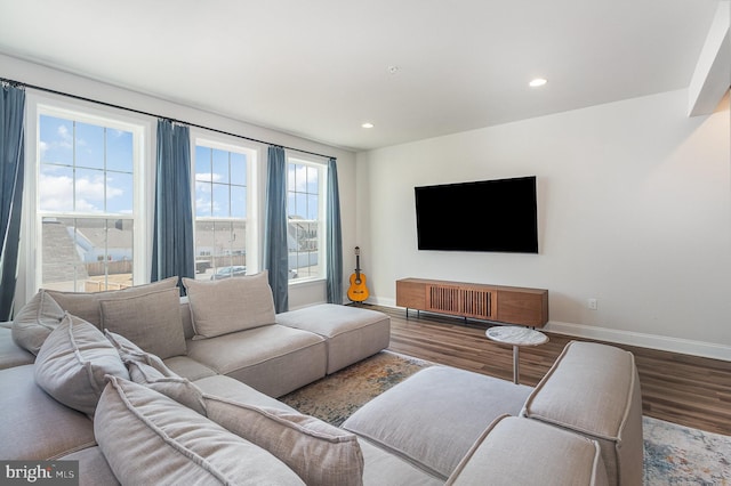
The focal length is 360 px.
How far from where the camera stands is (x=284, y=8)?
218 centimetres

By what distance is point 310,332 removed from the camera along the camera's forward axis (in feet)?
9.32

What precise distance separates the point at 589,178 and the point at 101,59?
478 cm

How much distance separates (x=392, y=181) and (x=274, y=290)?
8.11 ft

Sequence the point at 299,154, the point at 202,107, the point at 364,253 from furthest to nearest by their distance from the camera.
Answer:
the point at 364,253 > the point at 299,154 > the point at 202,107

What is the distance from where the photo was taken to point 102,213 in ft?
11.0

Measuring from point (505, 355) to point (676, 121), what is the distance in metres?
2.80

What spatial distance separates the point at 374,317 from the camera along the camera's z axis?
3.29m

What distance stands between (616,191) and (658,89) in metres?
1.00

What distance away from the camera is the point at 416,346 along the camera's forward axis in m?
3.72

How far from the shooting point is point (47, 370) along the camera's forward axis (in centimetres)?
120

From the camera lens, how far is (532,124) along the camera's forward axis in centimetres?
428

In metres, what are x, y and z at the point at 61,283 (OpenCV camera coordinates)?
(-2.68, 0.36, 3.13)

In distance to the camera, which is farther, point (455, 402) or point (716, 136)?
point (716, 136)

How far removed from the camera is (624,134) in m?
3.71

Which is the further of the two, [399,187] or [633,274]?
[399,187]

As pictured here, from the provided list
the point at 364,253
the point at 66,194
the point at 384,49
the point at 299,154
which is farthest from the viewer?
the point at 364,253

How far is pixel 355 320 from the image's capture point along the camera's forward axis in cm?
314

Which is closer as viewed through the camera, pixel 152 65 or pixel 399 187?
pixel 152 65

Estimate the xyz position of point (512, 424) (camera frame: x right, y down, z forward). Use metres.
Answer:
(0.45, 0.55, 1.08)

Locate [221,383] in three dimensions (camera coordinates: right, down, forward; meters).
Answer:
(-0.77, 0.75, 1.89)

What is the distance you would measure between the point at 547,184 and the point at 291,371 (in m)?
3.56

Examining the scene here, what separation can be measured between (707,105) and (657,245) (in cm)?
132
